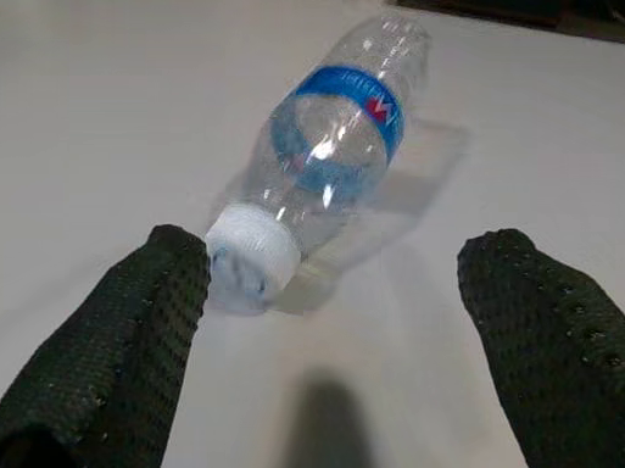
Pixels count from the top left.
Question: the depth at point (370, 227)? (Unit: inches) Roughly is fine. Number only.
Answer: 8

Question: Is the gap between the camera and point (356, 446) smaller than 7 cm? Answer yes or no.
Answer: No

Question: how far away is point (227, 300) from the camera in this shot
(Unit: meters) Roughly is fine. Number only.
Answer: 0.17

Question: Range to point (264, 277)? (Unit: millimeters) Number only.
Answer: 162

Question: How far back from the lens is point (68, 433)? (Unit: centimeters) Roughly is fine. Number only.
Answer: 6

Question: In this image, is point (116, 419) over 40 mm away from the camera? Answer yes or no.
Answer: Yes

